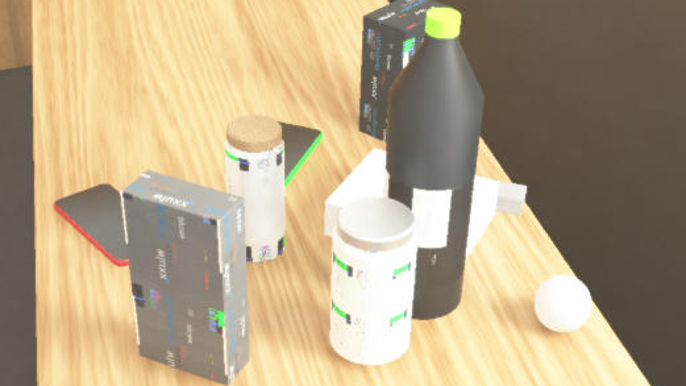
### For the log: distance between the block near (x=510, y=198) and the ball near (x=562, y=303) (centimetres)? Use a full sentence.
The block near (x=510, y=198) and the ball near (x=562, y=303) are 22.8cm apart.

### For the log: distance between the box near (x=188, y=274) and the jar near (x=258, y=182) (centimetres)? Use a full sentence.
The box near (x=188, y=274) and the jar near (x=258, y=182) are 17.9cm apart.

### For the log: distance between pixel (x=336, y=128) and pixel (x=504, y=218) (centimetres)? Use a full sentence.
Pixel (x=336, y=128) and pixel (x=504, y=218) are 28.2cm apart.

### For the log: distance between pixel (x=261, y=157) and pixel (x=394, y=361) (centimetres)? Use a full sentence.
Pixel (x=261, y=157) and pixel (x=394, y=361) are 24.2cm apart.

### For the log: distance between pixel (x=369, y=183) and pixel (x=498, y=145) (centimetres)? Use a full sentence.
Pixel (x=369, y=183) and pixel (x=498, y=145) are 98.7cm apart.

